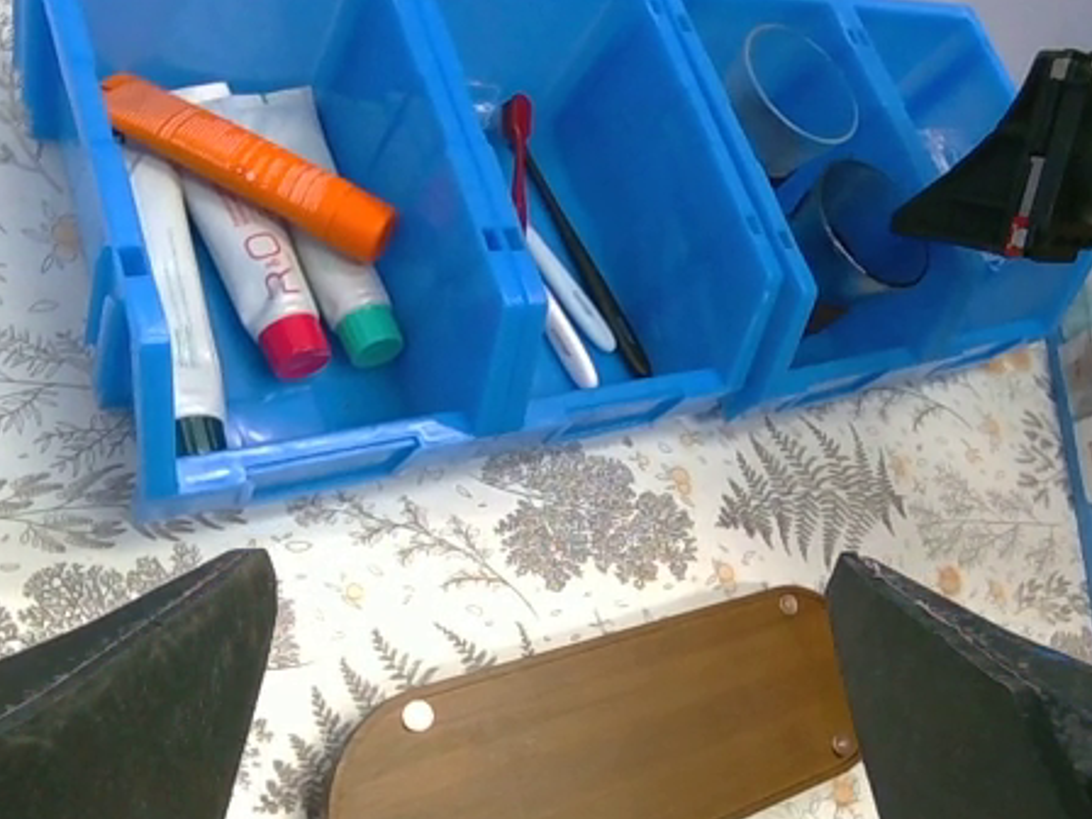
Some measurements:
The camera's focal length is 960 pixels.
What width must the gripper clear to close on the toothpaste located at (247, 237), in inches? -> That'd be about 1.3 inches.
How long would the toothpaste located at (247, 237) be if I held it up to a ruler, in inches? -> Estimated 3.7 inches.
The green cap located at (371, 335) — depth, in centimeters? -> Estimated at 44.4 centimeters.
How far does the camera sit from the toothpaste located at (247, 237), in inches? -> About 17.1 inches from the camera.
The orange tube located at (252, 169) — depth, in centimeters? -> Maybe 42.4 centimeters.
